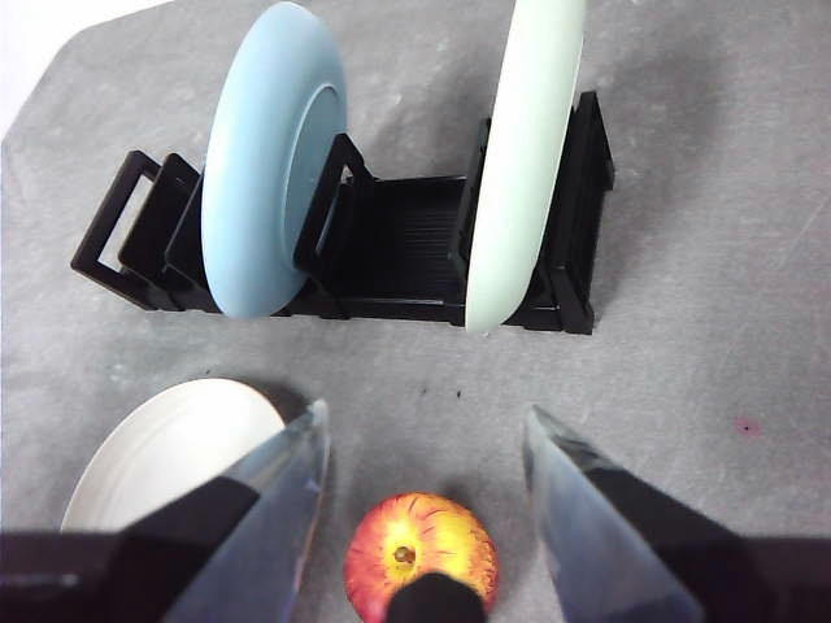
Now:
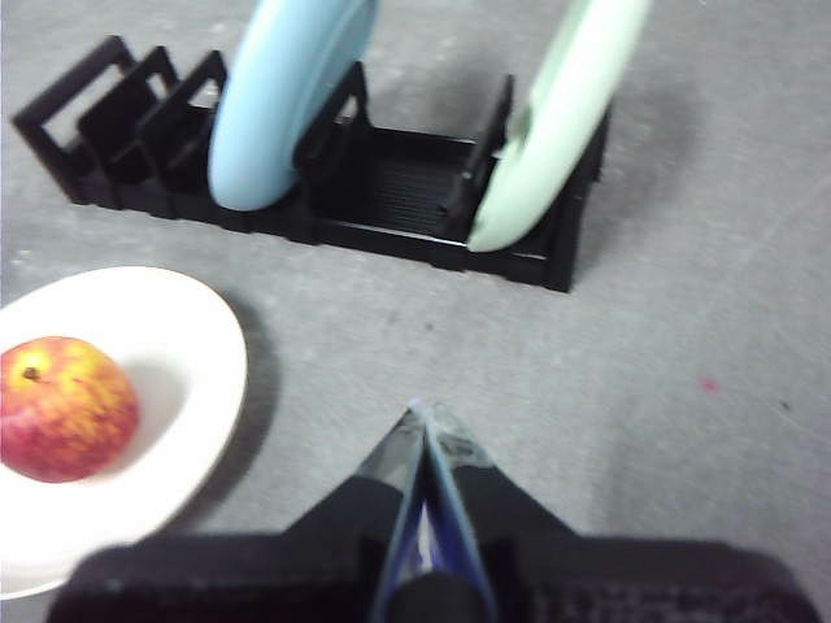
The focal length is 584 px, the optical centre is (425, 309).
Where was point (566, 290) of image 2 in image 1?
[588, 331]
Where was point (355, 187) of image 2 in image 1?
[371, 249]
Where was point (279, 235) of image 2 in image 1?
[315, 314]
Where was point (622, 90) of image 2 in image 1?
[627, 62]
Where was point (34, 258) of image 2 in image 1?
[127, 372]
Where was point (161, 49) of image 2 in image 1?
[175, 155]
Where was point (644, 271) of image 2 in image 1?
[669, 295]
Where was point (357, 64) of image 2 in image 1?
[341, 136]
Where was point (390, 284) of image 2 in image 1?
[417, 352]
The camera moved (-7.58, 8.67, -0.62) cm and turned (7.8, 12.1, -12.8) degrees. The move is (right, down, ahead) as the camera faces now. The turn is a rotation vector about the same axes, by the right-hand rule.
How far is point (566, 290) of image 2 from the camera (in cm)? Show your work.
Same point in image 1: (588, 331)
Lens distortion: small
Without the rotation = (588, 331) rotated by (-7.8, -12.1, 12.8) degrees = (446, 431)
Shift in y = 431 - 290 = 141 px
Pixels from centre = 431 - 309 = 122 px
Depth = (focal length * move down - pixels from centre * move ahead) / shift = (584 * 8.67 - 122 * (-0.62)) / 141 = (5063.28 - (-75.64)) / 141 = 5138.92 / 141 = 36.4 cm
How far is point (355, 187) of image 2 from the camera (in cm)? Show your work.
Same point in image 1: (371, 249)
Lens distortion: small
Without the rotation = (371, 249) rotated by (-7.8, -12.1, 12.8) degrees = (250, 303)
Shift in y = 303 - 187 = 116 px
Pixels from centre = 303 - 309 = -6 px
Depth = (focal length * move down - pixels from centre * move ahead) / shift = (584 * 8.67 - (-6) * (-0.62)) / 116 = (5063.28 - 3.72) / 116 = 5059.56 / 116 = 43.6 cm
